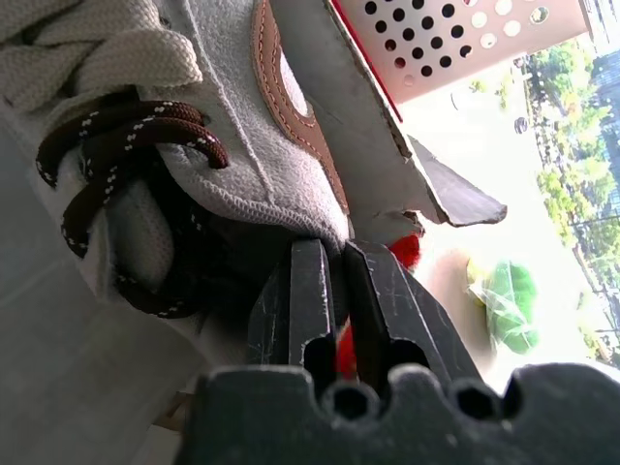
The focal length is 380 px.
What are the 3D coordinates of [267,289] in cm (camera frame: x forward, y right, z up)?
(7.6, -0.7, -1.1)

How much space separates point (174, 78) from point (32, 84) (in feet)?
0.10

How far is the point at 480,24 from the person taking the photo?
0.777ft

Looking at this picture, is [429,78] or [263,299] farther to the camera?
[429,78]

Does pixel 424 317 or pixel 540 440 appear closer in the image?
pixel 540 440

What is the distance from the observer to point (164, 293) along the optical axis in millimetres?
84

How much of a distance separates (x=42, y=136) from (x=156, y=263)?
0.124ft

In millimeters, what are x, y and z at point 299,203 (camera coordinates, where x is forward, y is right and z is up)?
(88, -1, 6)

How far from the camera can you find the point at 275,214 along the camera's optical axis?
0.272 ft

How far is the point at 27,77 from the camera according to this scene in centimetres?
7.9

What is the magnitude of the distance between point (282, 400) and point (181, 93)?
64mm

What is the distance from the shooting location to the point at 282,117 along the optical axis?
0.327 ft

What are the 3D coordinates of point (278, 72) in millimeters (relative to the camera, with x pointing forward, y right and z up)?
(106, -7, 45)

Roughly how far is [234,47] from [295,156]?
31 millimetres

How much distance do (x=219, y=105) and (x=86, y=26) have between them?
3.0cm

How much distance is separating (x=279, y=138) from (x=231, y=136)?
0.60 inches

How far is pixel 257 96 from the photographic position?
96mm

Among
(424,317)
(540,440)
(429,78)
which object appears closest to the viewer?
(540,440)

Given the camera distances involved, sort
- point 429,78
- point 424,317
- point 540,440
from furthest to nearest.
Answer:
point 429,78 > point 424,317 > point 540,440

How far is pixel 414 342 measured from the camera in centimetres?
6.3

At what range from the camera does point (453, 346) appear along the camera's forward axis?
64mm

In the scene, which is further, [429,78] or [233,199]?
[429,78]

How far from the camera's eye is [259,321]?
68 millimetres
